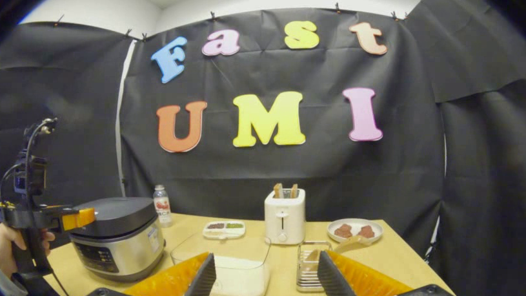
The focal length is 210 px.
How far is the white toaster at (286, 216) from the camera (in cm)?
62.5
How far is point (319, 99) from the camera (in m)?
0.912
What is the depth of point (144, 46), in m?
0.880
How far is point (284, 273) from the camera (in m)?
0.457
